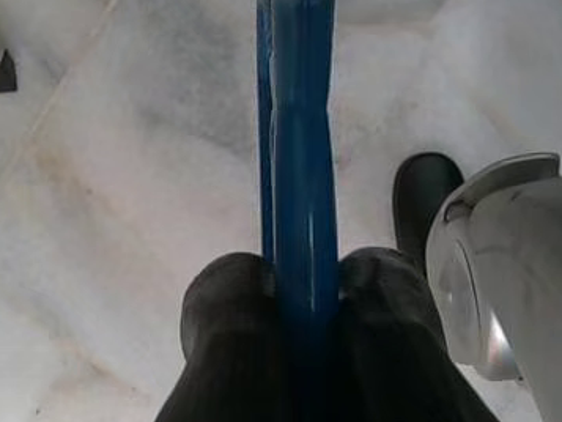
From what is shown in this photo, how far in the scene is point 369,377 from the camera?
6.7 centimetres

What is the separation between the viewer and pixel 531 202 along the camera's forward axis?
254 millimetres

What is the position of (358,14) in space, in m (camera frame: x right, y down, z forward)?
(0.067, -0.171, 0.575)

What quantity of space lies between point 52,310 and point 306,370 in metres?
0.605

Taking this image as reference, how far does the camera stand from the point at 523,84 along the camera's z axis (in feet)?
1.894

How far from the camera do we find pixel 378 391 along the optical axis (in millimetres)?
65

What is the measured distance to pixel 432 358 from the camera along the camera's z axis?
0.069 meters

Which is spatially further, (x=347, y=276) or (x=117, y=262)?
(x=117, y=262)

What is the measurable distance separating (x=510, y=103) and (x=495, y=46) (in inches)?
2.02

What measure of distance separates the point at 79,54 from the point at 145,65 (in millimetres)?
63

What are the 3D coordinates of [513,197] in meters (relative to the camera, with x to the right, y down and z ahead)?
(0.100, -0.005, 0.277)

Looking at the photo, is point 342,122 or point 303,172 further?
point 342,122

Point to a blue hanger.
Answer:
(301, 87)

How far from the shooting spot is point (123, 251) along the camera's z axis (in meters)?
0.614

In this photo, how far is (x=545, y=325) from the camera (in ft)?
0.622

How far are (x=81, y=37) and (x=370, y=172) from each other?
29.4 cm

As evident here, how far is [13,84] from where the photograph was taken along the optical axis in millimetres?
595

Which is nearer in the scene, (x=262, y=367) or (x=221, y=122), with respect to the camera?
(x=262, y=367)
